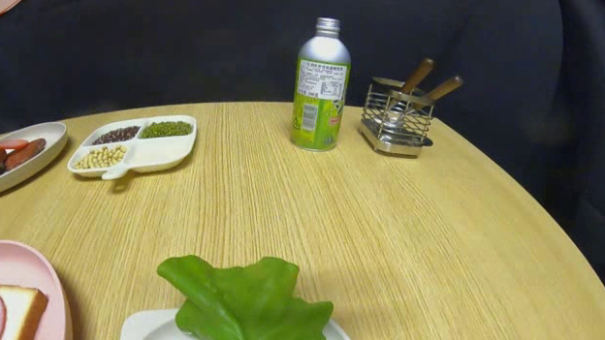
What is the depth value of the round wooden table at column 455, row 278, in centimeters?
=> Roughly 24.8 centimeters.
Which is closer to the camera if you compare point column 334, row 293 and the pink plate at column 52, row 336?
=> The pink plate at column 52, row 336 sits closer.
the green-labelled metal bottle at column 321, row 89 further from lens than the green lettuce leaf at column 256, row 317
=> Yes.
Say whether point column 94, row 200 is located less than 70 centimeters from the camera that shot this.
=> Yes.
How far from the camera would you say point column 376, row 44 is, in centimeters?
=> It's about 64.0 centimeters away.
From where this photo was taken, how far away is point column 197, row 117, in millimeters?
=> Its depth is about 517 millimeters.
